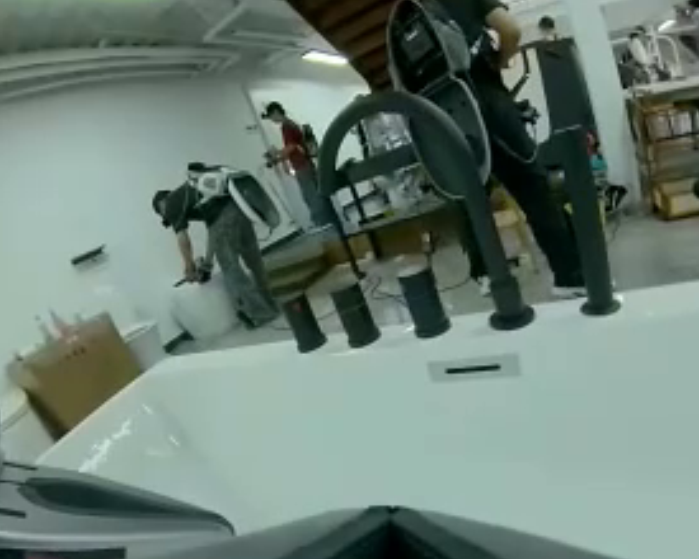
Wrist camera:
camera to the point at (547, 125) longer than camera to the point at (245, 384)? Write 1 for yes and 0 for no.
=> 1
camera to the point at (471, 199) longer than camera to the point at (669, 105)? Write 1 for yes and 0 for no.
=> 0
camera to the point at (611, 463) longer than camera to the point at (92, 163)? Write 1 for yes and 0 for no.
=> 0
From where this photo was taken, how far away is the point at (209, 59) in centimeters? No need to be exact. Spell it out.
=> three hundred eighty-nine centimetres
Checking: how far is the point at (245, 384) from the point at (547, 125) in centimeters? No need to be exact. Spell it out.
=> three hundred fifteen centimetres
